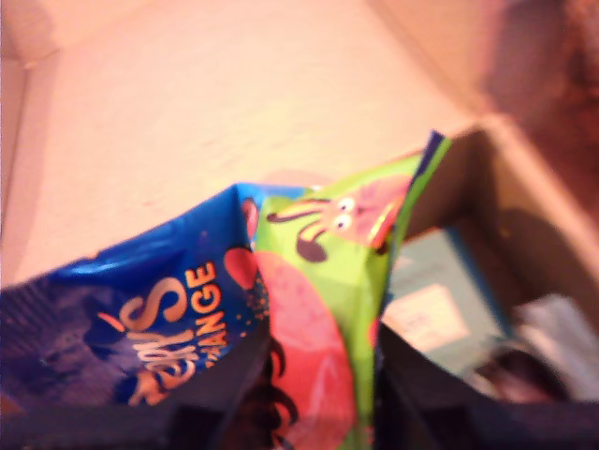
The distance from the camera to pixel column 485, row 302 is 17 cm.
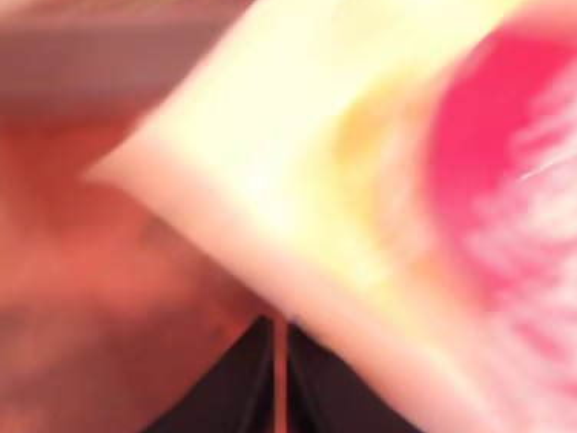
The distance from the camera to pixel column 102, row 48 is 25 cm.
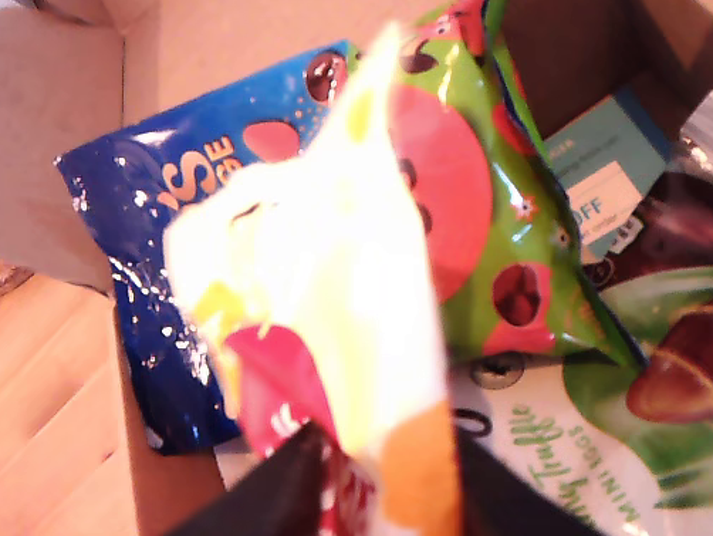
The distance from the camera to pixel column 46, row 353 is 36 cm.
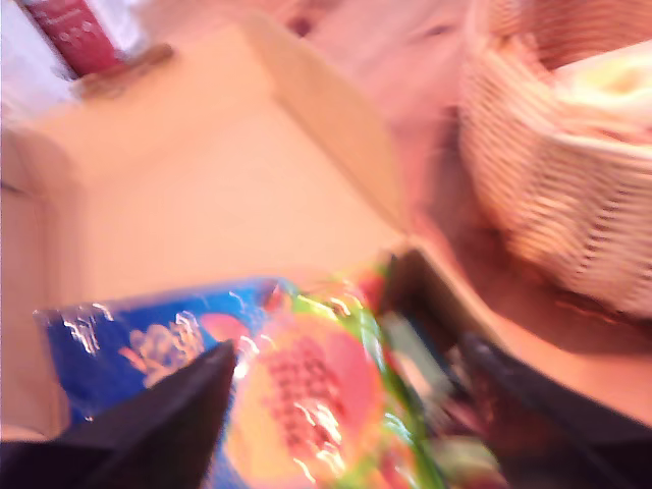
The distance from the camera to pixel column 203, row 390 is 11 cm.
